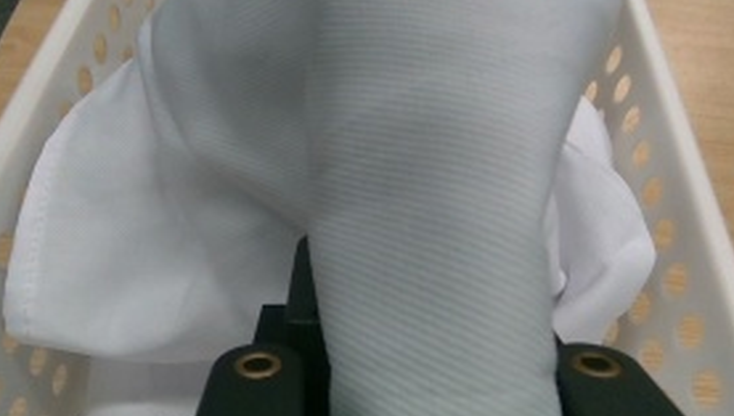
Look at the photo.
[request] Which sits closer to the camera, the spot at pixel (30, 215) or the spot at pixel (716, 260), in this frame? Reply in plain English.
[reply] The spot at pixel (30, 215), it seems.
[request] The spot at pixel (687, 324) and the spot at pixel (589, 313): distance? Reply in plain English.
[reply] Roughly 4.2cm in a straight line.
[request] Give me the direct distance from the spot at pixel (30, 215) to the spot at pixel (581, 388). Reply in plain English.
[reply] ~10.3cm
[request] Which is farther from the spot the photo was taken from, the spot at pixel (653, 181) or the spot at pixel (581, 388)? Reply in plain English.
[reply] The spot at pixel (653, 181) is deeper.
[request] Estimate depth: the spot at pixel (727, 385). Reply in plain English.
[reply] Around 12.4cm.
